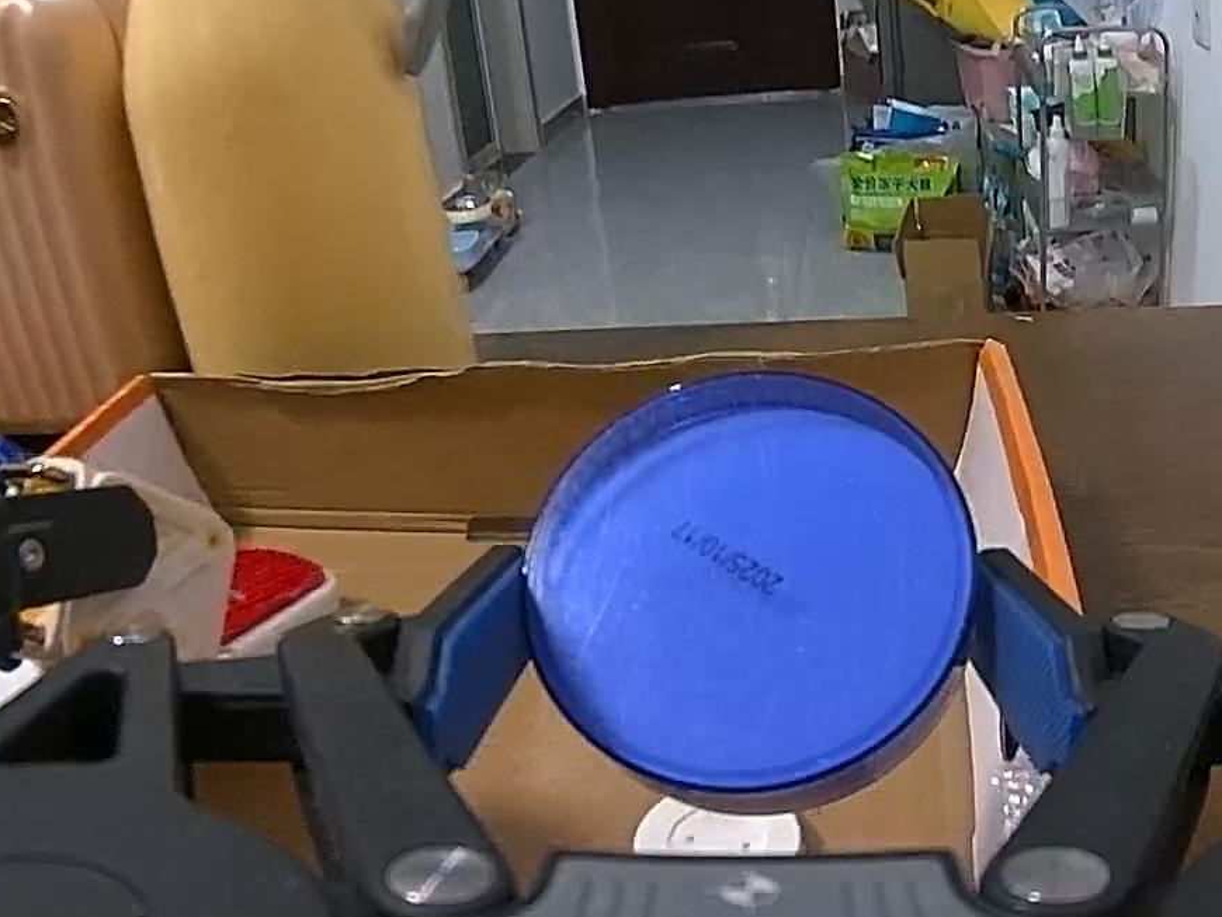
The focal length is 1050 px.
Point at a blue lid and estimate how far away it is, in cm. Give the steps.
Pixel: (753, 568)
Edges: (528, 585), (972, 585)
Size in pixels = 972 − 528 = 444 px
Physical size ≈ 5.7 cm
Distance from the camera = focal length × physical size / size in pixels = 1050 × 5.7 / 444 = 13.5 cm
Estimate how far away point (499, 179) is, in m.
3.853
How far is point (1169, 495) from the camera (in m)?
0.359
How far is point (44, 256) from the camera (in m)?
0.412
